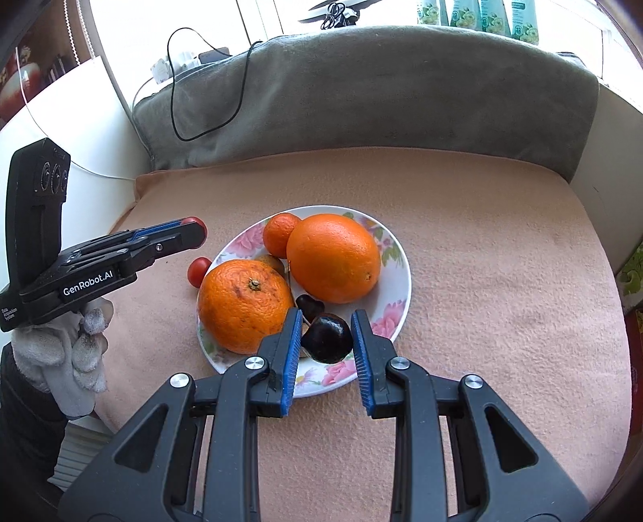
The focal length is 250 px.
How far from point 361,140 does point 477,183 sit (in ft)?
0.544

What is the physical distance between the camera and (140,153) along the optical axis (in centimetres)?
43.5

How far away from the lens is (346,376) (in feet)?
0.444

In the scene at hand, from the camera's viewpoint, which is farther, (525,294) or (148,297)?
(148,297)

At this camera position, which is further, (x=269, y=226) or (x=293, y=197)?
(x=293, y=197)

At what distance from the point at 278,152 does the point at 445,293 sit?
0.306 m

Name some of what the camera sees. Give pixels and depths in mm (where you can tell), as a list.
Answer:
- black cable [172,100]
- grey blanket [362,88]: 251 mm
- dark cherry [328,338]: 107 mm
- plate [396,257]: 186 mm
- peach blanket [502,261]: 186 mm
- mandarin [280,234]: 209 mm

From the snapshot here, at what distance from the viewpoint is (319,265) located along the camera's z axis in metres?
0.165

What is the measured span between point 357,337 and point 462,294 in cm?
12.9

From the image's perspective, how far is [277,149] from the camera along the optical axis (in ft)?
1.140

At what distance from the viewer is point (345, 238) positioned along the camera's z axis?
6.44 inches

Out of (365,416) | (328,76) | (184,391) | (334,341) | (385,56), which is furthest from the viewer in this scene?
(328,76)

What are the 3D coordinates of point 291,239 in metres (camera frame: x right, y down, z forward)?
(-0.025, -0.011, 0.188)

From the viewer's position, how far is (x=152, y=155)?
0.443 meters

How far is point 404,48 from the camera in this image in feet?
0.649

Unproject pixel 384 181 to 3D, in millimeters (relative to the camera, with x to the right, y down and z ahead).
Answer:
(75, -89, 290)

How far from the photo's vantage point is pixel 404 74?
223mm

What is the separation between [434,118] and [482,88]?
8.0 centimetres
